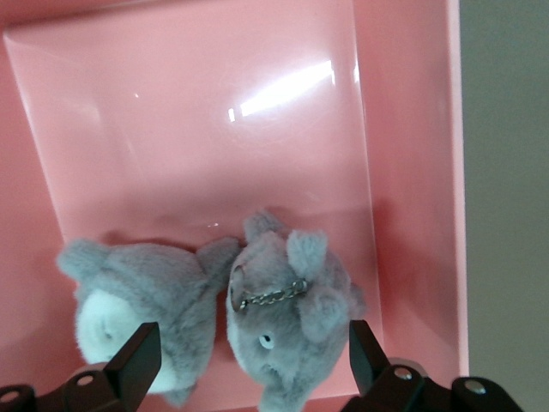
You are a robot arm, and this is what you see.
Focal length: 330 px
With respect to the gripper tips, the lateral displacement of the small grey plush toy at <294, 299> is 0.020 m right.
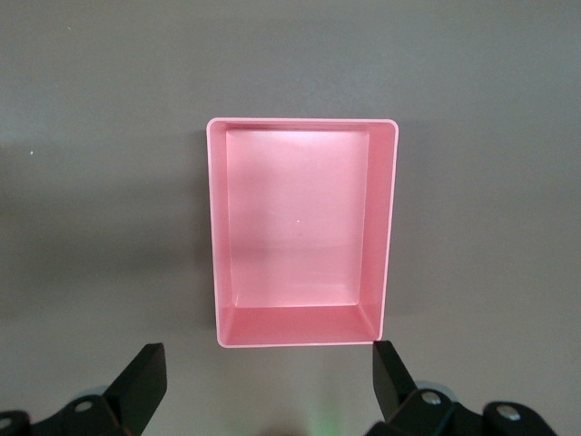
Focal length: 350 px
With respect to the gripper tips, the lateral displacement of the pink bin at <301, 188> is 0.029 m right.
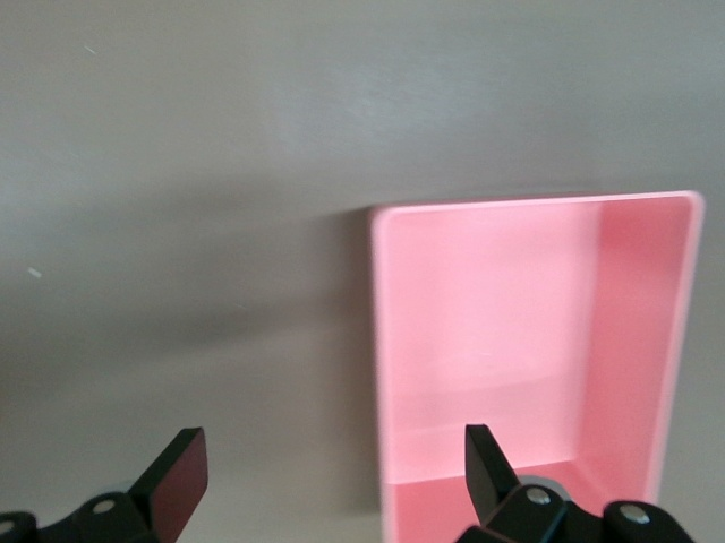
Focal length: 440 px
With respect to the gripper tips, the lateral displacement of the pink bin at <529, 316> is 0.176 m right.
